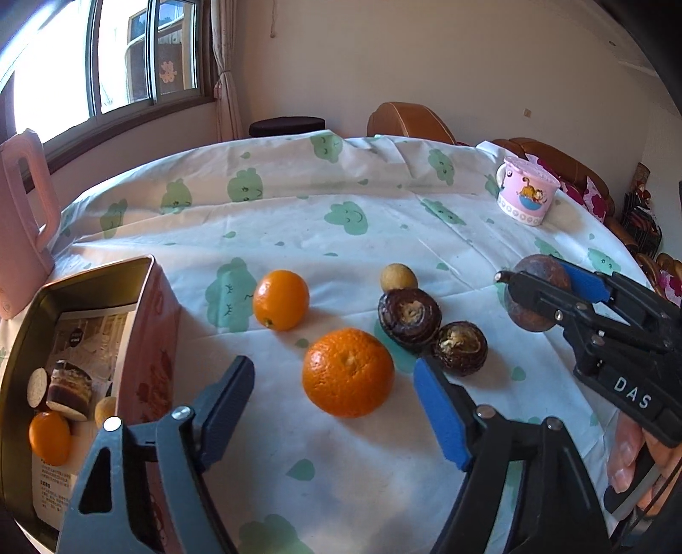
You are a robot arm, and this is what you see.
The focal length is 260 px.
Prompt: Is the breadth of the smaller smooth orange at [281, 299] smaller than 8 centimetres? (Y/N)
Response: Y.

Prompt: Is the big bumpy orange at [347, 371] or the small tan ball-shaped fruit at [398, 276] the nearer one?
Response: The big bumpy orange.

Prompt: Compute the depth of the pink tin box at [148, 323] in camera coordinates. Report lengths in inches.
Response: Roughly 4.7 inches.

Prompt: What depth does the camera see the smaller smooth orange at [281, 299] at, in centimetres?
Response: Roughly 15.1 centimetres.

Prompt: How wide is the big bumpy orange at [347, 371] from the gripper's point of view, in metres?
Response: Roughly 0.044 metres.

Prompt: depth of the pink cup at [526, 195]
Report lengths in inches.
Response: Roughly 11.2 inches.

